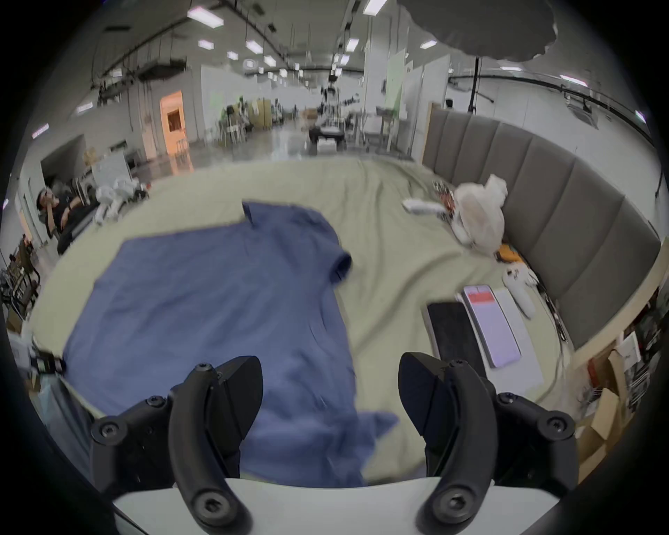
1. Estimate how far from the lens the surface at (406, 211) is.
Its depth is about 0.514 metres.
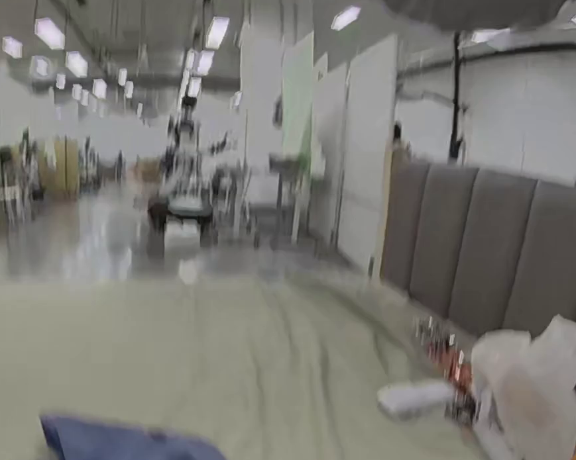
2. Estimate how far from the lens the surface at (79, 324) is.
Its depth is about 0.602 metres.
